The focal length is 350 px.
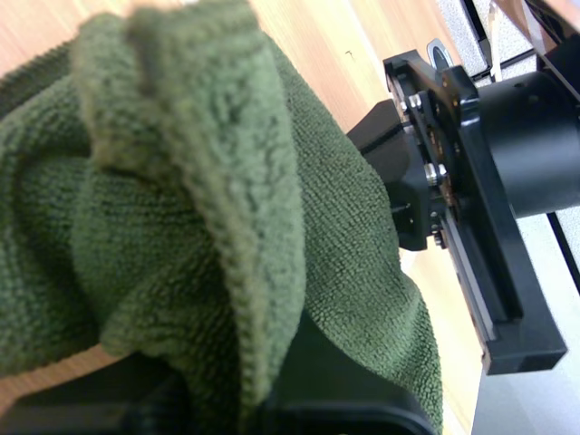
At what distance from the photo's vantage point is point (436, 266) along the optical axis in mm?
295

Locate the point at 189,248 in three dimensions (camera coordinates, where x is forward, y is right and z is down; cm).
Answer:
(7.5, -2.3, 0.7)

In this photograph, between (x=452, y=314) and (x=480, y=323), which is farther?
(x=452, y=314)

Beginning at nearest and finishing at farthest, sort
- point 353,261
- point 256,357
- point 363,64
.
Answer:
point 256,357, point 353,261, point 363,64

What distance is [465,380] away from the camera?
28.9cm

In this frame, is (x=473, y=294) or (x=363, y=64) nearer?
(x=473, y=294)

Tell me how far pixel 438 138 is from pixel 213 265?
0.387ft

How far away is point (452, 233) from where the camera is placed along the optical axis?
0.475 feet

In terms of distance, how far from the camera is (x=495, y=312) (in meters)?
0.128

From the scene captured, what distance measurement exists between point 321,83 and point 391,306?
16.6 cm

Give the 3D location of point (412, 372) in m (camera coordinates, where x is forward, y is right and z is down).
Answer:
(0.112, 0.037, 0.050)

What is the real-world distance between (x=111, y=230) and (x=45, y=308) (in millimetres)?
26

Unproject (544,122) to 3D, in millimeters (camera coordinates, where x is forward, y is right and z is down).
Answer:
(138, 98, -37)

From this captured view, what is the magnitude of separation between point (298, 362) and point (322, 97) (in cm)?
19.3

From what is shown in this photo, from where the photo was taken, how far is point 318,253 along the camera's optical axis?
10.6 centimetres

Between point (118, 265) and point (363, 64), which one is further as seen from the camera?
point (363, 64)

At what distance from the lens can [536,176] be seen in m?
0.143

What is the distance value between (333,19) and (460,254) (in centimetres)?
20.5

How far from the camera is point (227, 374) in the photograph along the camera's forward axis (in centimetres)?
7.2

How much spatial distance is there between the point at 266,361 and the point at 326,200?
55 mm

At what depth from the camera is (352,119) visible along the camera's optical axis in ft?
0.823

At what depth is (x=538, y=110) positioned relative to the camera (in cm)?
13.9

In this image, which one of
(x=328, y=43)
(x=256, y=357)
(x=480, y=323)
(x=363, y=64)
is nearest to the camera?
(x=256, y=357)
